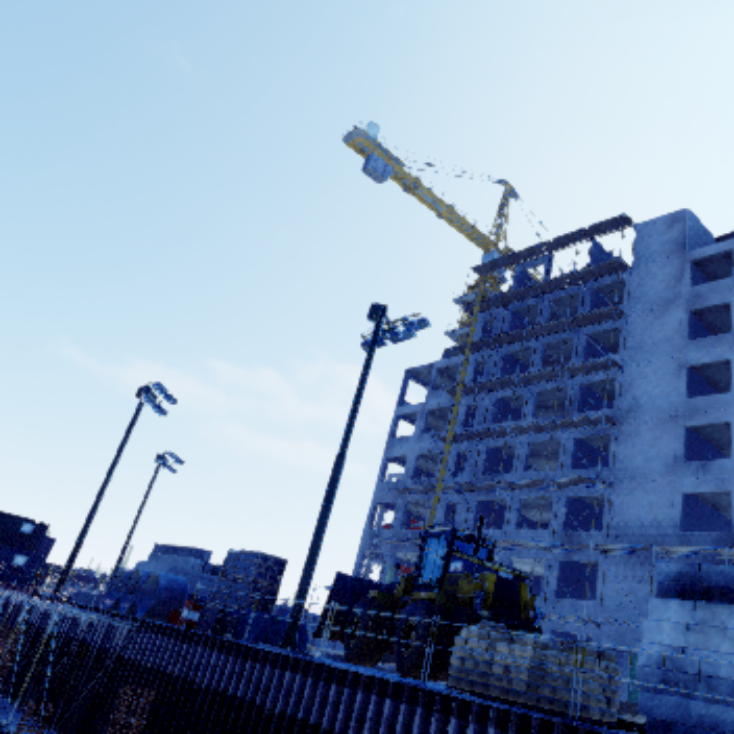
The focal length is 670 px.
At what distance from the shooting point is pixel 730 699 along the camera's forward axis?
9749 mm

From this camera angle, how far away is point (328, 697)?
1671 cm

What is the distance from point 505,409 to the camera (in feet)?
173

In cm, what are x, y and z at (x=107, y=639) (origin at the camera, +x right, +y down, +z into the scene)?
(-930, 1002, 2766)

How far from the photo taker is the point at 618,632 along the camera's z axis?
36029 mm

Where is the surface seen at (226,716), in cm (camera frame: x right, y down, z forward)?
(-351, 929, 1950)

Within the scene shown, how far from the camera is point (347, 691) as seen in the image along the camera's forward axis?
633 inches

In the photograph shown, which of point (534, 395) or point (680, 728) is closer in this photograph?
point (680, 728)

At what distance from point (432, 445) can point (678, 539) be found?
23323 mm

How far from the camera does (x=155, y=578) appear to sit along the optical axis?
28599mm

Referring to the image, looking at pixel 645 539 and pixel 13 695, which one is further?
pixel 645 539

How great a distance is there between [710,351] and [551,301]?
1532 cm

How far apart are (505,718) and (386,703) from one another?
10.6 feet

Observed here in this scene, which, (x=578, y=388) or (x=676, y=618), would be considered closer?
(x=676, y=618)

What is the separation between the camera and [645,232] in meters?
46.2

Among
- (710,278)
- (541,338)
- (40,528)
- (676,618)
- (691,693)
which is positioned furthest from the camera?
(40,528)

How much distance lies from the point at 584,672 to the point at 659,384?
106 feet

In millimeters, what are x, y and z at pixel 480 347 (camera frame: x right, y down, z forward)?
(9859, -1809, 54639)

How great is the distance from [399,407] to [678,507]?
29.4 metres

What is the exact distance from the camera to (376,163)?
70.2m

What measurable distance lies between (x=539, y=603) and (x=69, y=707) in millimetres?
25315

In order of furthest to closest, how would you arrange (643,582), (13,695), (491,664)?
(643,582)
(13,695)
(491,664)

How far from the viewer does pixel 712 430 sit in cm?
3827
